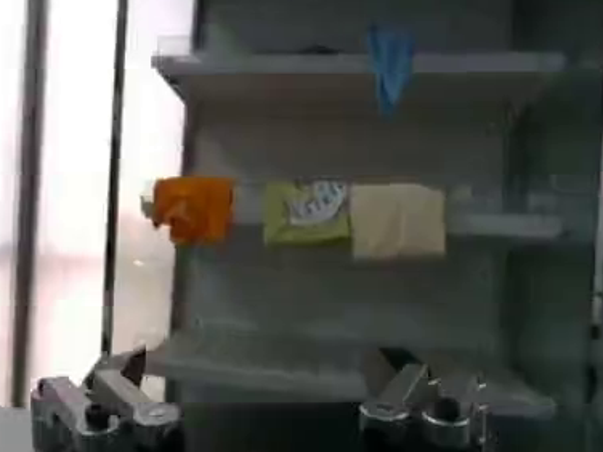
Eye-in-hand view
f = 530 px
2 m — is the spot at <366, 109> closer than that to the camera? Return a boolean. true
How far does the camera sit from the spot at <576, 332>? The spot at <576, 332> sits about 1.067 m away.
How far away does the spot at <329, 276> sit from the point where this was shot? Around 1.524 m.
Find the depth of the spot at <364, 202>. Maybe 1.151 m.
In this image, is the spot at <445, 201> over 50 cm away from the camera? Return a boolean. true
